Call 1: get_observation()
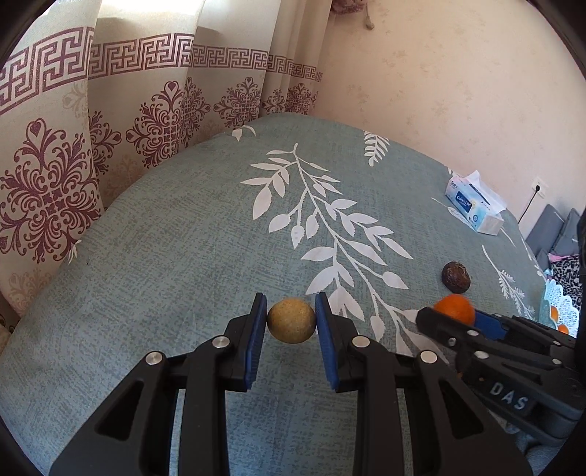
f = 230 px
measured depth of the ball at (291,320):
11.3 cm
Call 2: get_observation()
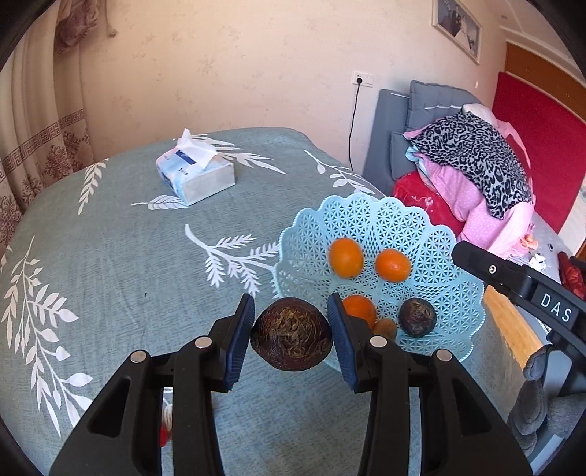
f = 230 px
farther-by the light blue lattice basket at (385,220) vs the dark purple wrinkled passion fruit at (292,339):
16.9 cm
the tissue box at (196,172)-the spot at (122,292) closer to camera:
The spot at (122,292)
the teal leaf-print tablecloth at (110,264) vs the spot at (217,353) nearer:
The spot at (217,353)
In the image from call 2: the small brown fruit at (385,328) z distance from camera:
17.5 cm
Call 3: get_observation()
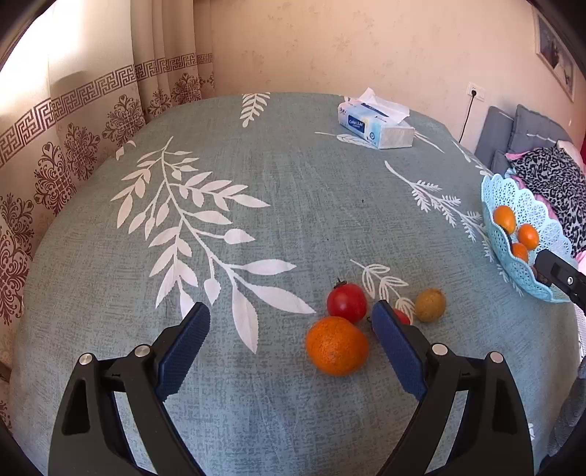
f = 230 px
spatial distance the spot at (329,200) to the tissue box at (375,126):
18.0 cm
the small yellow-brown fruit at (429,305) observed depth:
13.8 cm
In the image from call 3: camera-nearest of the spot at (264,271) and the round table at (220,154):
The spot at (264,271)
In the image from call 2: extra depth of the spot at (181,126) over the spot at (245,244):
62.3 cm
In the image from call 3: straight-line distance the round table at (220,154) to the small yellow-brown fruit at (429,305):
30.8 cm
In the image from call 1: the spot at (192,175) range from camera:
23.0 cm
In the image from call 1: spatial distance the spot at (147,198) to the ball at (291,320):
17.0 cm
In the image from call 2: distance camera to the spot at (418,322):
17.7 cm
